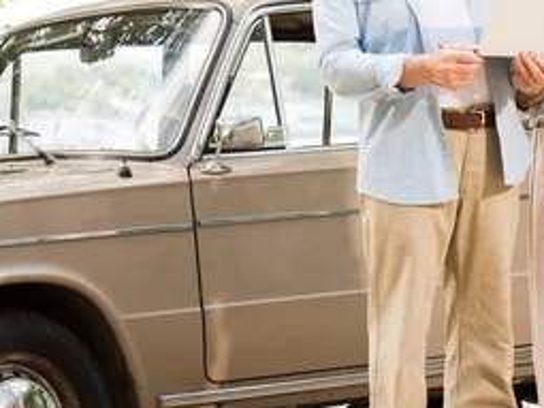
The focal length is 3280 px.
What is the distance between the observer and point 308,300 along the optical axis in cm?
1199

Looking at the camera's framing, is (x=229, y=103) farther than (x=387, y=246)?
Yes

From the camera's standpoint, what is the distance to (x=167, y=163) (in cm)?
1183

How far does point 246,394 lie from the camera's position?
1187 cm

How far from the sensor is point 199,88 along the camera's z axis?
12.0 metres

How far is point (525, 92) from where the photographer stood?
9.87 metres

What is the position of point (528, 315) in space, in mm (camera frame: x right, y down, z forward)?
(1006, 436, 12910)

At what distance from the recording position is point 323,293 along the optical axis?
1203 cm

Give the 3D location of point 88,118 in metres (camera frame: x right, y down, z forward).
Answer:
(-0.69, -0.32, 12.32)

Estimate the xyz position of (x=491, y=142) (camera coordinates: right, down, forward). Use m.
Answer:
(0.66, -0.19, 9.93)

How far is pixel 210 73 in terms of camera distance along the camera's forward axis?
1200 centimetres

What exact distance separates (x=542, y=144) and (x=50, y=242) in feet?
6.80

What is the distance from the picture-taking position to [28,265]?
11.2 meters

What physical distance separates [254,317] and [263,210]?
0.39 m

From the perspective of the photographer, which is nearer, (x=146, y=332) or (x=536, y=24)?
(x=536, y=24)

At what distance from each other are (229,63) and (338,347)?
44.0 inches

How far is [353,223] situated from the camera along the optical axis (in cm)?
1213

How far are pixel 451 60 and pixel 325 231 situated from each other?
292cm

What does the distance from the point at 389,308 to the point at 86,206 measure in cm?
193

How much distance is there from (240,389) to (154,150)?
92cm
